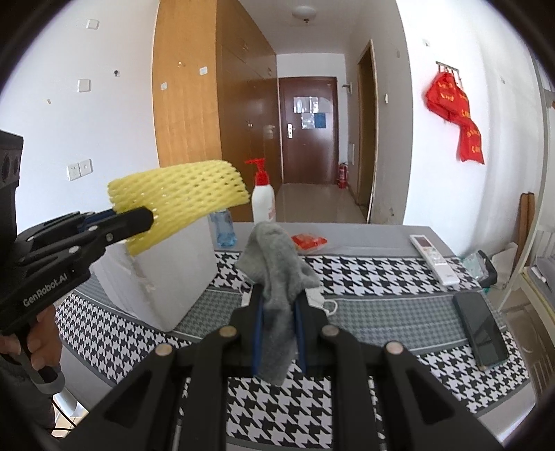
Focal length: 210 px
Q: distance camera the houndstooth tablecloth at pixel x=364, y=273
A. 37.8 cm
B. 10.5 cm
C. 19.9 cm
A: A. 37.8 cm
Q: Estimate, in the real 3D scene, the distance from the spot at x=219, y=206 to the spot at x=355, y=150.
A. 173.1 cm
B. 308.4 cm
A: B. 308.4 cm
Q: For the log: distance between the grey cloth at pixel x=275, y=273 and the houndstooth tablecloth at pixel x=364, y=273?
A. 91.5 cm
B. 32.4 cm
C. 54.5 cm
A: B. 32.4 cm
